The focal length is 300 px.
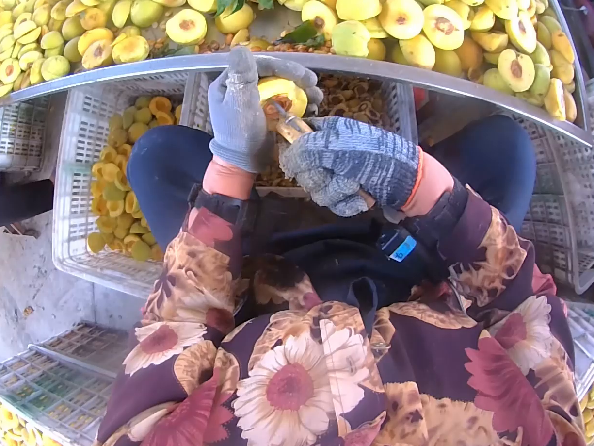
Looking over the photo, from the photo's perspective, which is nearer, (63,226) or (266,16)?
(266,16)

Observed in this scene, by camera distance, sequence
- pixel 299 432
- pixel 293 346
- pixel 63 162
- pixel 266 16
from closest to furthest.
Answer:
pixel 299 432 → pixel 293 346 → pixel 266 16 → pixel 63 162

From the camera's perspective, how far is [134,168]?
1.225 ft

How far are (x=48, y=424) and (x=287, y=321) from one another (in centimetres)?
57.6

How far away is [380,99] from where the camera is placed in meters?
0.640

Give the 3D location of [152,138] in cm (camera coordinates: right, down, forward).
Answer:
(-19.5, -11.9, 36.5)

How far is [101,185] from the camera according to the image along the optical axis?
0.656m

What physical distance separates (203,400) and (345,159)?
210 millimetres

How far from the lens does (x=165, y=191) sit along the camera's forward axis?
1.219 ft

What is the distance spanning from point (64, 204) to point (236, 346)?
2.080 feet

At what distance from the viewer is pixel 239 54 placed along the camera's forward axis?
8.68 inches

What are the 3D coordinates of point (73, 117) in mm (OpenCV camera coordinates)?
(-535, -270, 546)

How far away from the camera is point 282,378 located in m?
0.186

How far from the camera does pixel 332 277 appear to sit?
32.5cm

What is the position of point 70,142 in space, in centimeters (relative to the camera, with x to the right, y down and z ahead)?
(-54.4, -20.7, 55.7)

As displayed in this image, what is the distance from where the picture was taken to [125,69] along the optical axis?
347 mm

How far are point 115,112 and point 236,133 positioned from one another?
702mm

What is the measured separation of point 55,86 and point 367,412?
62.8cm

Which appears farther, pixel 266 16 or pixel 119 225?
pixel 119 225

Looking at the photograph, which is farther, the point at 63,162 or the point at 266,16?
the point at 63,162

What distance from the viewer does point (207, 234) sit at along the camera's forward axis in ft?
0.930

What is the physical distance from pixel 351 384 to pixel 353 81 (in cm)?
68.2

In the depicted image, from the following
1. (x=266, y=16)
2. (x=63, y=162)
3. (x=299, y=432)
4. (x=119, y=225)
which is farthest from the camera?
(x=119, y=225)
